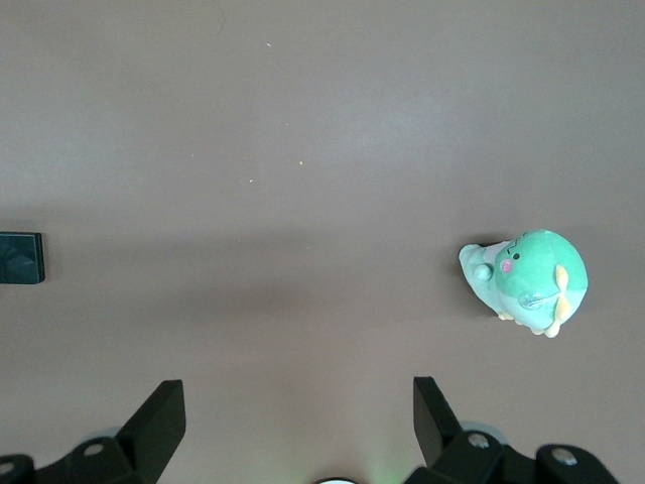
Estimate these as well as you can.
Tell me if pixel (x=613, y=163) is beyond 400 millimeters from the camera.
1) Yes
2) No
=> 1) Yes
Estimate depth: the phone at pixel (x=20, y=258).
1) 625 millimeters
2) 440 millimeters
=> 1) 625 millimeters
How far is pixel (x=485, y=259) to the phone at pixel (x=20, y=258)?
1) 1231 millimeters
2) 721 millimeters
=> 2) 721 millimeters
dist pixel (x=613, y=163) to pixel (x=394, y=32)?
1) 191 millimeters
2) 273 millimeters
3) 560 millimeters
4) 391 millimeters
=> 4) 391 millimeters
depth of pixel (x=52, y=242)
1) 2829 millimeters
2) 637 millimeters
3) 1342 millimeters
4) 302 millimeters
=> 2) 637 millimeters
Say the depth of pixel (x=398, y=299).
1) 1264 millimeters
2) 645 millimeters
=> 2) 645 millimeters
